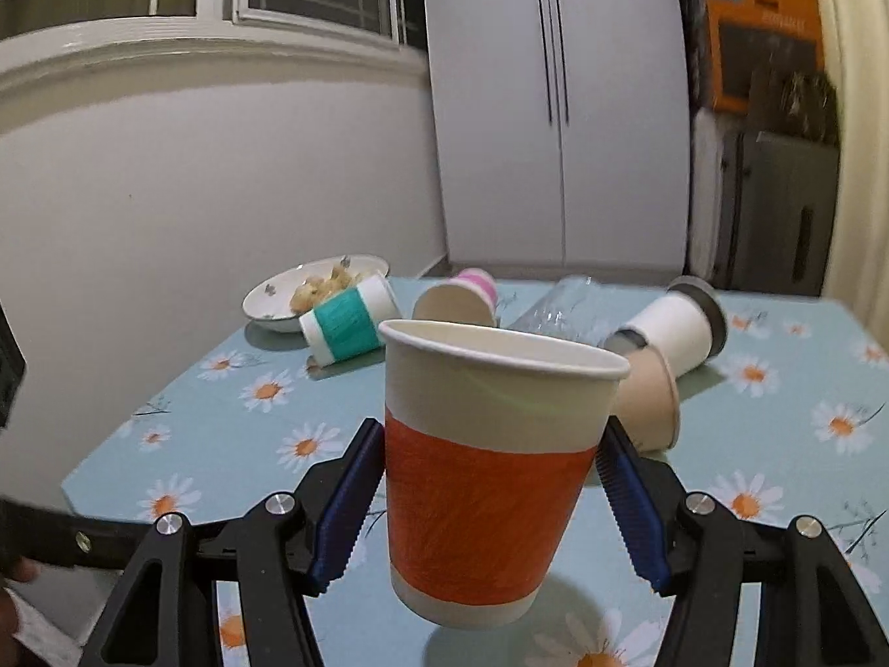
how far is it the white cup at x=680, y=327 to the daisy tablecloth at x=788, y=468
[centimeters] 13.6 cm.
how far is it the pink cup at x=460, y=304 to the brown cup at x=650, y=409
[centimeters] 18.9 cm.
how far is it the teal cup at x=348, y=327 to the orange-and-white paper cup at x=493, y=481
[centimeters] 29.7 cm.
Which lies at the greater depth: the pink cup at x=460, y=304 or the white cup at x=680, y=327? The pink cup.
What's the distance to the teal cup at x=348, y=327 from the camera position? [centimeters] 35.5 cm.
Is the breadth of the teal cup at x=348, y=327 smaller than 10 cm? Yes.
